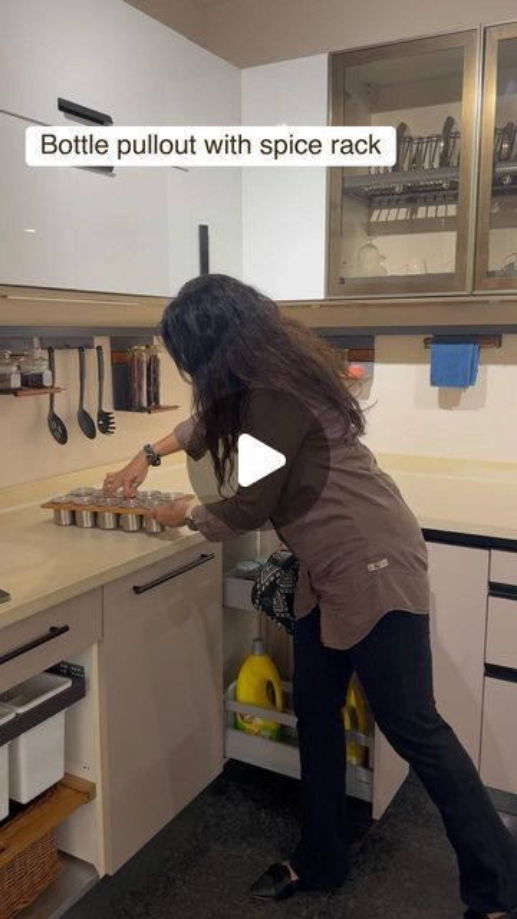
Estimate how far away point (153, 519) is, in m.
1.70
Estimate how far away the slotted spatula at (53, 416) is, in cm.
202.3
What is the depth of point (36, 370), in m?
1.92
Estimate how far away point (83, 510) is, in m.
1.75
